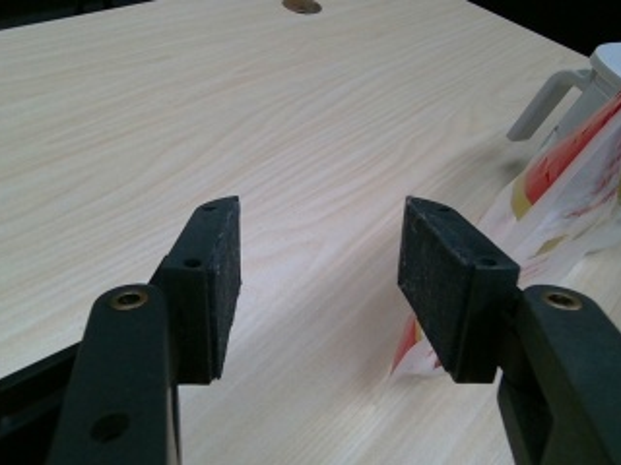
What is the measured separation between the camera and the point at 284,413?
20.3 cm

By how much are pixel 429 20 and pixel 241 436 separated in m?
0.541

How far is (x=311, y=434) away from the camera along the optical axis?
0.199 meters

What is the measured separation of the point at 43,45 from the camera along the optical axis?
0.371 metres

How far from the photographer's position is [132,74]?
363 millimetres

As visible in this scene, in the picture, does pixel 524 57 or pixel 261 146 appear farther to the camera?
pixel 524 57

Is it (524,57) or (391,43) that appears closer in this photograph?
(391,43)

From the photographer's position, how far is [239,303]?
23.7 cm

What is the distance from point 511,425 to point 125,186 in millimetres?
267

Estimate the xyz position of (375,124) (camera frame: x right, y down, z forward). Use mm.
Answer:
(57, -95, 373)

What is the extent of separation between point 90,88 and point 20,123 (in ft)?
0.209

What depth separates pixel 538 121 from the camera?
333 mm

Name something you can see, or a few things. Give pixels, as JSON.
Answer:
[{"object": "pouch", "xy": [581, 175]}]

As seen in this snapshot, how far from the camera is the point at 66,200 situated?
0.262 metres

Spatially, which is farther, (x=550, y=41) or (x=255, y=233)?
(x=550, y=41)

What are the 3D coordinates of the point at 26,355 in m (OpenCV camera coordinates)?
(-0.139, 0.060, 0.199)

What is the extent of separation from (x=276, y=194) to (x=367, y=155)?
0.091m

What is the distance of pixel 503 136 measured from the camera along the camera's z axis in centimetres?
39.5
